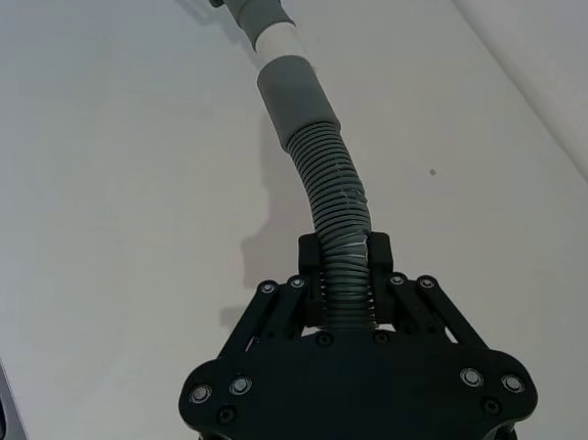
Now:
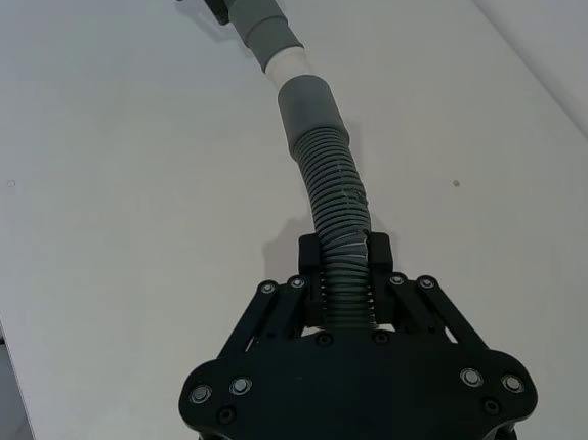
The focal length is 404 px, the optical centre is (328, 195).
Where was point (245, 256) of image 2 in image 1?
[225, 249]
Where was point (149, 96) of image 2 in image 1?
[130, 81]
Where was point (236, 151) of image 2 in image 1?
[219, 143]
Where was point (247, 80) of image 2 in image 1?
[232, 71]
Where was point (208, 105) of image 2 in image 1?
[192, 95]
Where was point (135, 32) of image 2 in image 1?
[117, 13]
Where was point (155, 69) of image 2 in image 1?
[137, 53]
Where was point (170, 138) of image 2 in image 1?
[151, 126]
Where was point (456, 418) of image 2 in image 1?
on the gripper
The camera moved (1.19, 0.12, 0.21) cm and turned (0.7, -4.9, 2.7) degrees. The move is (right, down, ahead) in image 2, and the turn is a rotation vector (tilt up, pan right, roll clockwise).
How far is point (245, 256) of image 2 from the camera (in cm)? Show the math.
In image 1: (225, 249)
Lens distortion: small
Corrected for the turn = (225, 249) rotated by (-0.7, 4.9, -2.7) degrees = (264, 257)
Disparity in x = 264 − 245 = 19 px
Pixels from centre = 264 − 328 = -64 px
Depth = (focal length × move right − pixels from centre × move ahead) / disparity = (404 × 1.19 − (-64) × 0.21) / 19 = (480.76 − (-13.44)) / 19 = 494.2 / 19 = 26.0 cm
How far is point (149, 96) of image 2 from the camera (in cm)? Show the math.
In image 1: (130, 81)
Lens distortion: small
Corrected for the turn = (130, 81) rotated by (-0.7, 4.9, -2.7) degrees = (167, 99)
Disparity in x = 167 − 149 = 18 px
Pixels from centre = 167 − 328 = -161 px
Depth = (focal length × move right − pixels from centre × move ahead) / disparity = (404 × 1.19 − (-161) × 0.21) / 18 = (480.76 − (-33.81)) / 18 = 514.57 / 18 = 28.6 cm
